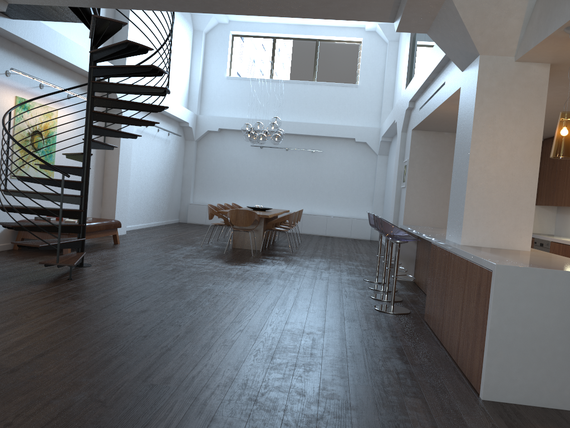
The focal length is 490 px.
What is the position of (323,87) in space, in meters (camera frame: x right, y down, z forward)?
(1.18, -3.87, 15.08)

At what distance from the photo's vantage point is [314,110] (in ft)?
49.6

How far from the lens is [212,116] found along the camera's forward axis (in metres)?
15.2

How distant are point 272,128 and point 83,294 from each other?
5.70m

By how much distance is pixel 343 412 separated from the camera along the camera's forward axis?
275 cm

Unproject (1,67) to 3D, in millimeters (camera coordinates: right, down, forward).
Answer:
(-3932, -2038, 6858)

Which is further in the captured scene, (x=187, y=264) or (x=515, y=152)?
(x=187, y=264)

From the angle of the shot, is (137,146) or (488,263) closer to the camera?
(488,263)

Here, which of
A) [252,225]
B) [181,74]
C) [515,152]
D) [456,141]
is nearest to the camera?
[515,152]

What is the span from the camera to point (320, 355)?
3.70 metres

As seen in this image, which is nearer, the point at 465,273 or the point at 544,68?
the point at 465,273

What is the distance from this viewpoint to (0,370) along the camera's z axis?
2922 mm

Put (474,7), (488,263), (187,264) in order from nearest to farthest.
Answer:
(488,263)
(474,7)
(187,264)

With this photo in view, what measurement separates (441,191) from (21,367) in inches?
291

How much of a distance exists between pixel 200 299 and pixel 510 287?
3.15 metres

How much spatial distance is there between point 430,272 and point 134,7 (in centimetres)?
412

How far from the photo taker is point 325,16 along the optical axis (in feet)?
16.3

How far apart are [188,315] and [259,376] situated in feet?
5.02

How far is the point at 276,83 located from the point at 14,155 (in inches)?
367

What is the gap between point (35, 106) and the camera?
25.2 feet

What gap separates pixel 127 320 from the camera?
417cm

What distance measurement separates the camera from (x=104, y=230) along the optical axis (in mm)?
8524

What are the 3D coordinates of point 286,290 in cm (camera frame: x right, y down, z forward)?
(2, 94, 605)
